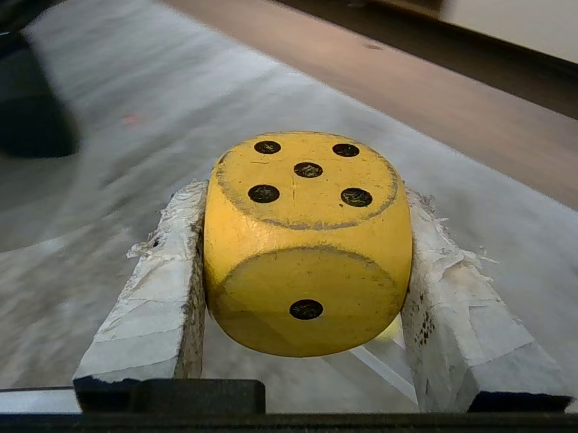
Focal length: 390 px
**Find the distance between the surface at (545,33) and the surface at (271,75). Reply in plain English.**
Measured point to point, the surface at (545,33) and the surface at (271,75) are 769mm apart.

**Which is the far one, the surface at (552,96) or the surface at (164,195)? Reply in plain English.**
Comparing the surface at (552,96) with the surface at (164,195), the object at greater depth is the surface at (552,96).

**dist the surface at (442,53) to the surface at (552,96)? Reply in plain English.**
The segment joining the surface at (442,53) and the surface at (552,96) has a length of 357mm.

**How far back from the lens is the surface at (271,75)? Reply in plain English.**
In camera coordinates, the surface at (271,75) has a depth of 1280mm.

